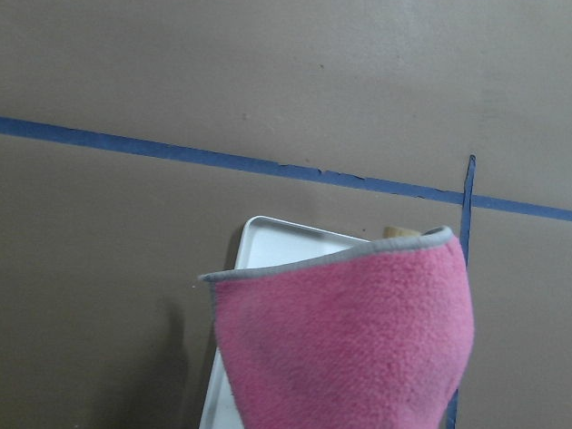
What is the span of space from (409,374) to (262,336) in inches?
2.45

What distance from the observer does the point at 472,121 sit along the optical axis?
359mm

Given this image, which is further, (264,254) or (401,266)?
(264,254)

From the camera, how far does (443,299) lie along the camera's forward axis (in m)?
0.16

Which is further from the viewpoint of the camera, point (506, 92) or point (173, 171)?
point (506, 92)

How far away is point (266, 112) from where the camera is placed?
0.30m

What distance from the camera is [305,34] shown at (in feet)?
1.02

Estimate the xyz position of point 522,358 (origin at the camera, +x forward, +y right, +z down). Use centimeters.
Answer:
(36.8, 20.8, 12.7)

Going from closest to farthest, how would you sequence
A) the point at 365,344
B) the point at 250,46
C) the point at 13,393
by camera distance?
the point at 365,344, the point at 13,393, the point at 250,46

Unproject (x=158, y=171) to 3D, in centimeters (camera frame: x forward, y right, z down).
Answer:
(27.5, -8.3, -2.8)

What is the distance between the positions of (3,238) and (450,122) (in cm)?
33.2

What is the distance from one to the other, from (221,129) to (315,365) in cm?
18.1

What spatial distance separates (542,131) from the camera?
0.39m

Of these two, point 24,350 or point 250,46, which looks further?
point 250,46

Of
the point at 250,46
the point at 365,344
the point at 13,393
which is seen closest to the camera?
the point at 365,344

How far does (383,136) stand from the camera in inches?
13.01

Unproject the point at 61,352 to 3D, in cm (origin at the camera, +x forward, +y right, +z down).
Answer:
(25.3, -13.5, 8.3)

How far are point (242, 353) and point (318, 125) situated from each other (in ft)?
0.60

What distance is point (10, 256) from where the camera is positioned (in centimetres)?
24.6

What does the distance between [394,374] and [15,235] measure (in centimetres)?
22.4

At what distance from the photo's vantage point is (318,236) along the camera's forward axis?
30.7cm

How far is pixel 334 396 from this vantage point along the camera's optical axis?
15.6cm
